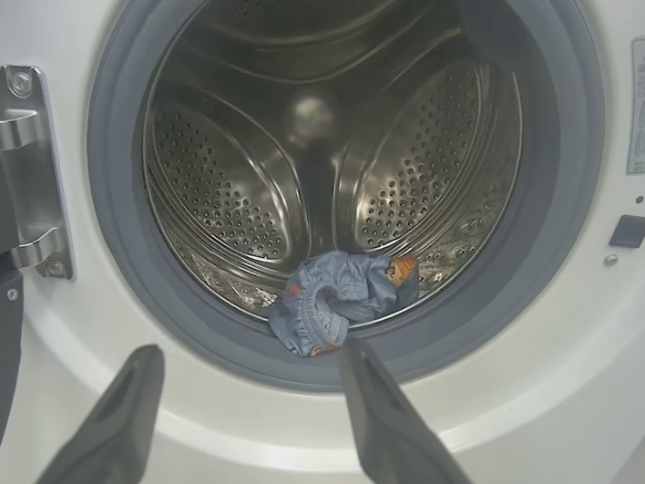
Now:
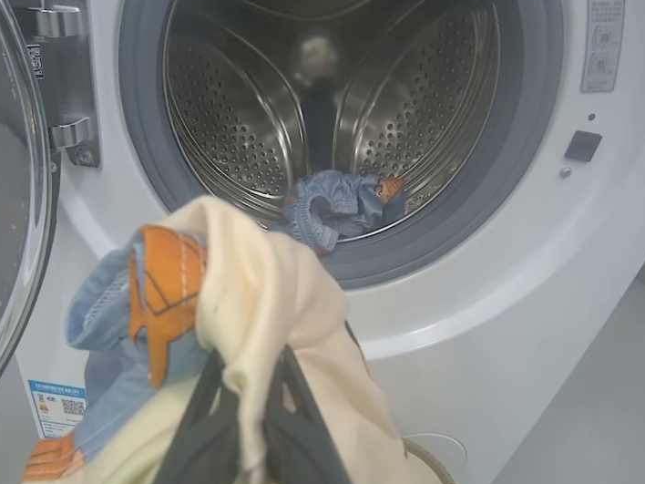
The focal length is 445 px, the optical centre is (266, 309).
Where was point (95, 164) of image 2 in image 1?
[67, 275]
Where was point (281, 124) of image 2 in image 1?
[275, 187]
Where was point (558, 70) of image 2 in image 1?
[600, 151]
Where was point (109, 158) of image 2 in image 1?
[83, 266]
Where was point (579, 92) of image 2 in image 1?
[625, 174]
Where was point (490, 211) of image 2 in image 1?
[525, 304]
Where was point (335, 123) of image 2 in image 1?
[334, 185]
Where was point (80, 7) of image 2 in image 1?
[38, 110]
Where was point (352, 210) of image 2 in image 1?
[361, 295]
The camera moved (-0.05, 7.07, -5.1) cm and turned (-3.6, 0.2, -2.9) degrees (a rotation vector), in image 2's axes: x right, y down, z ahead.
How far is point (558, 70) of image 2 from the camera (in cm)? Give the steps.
Match in image 1: (600, 151)
Lens distortion: too large to triangulate
Depth by eye ≈ 32.0 cm
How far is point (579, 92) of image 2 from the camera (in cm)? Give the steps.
Match in image 1: (625, 174)
Lens distortion: too large to triangulate
Depth by eye ≈ 32.7 cm
